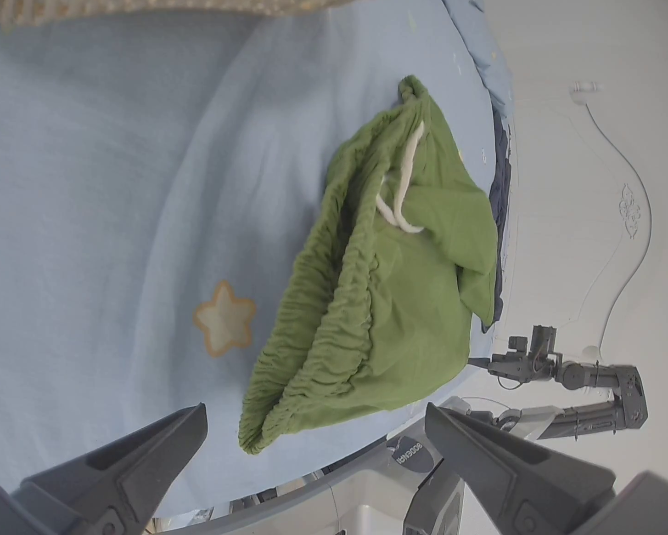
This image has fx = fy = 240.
Prompt: Range to the surface at 186,179? [cm]
Response: 9.2 cm

Prompt: Range to the surface at 429,218? [cm]
Response: 18.7 cm

Prompt: Range to the surface at 427,200? [cm]
Response: 18.1 cm

Prompt: Range to the surface at 450,219? [cm]
Response: 19.6 cm

Prompt: Range to the surface at 352,155? [cm]
Response: 14.4 cm

Prompt: Range to the surface at 164,314? [cm]
Response: 8.8 cm

Prompt: What is the true 3D distance from the surface at 352,155 to the surface at 429,218? [cm]
Response: 8.4 cm

Prompt: What's the as-the-crow-flies distance from the surface at 273,152 to the surface at 427,200? [cm]
Response: 12.1 cm

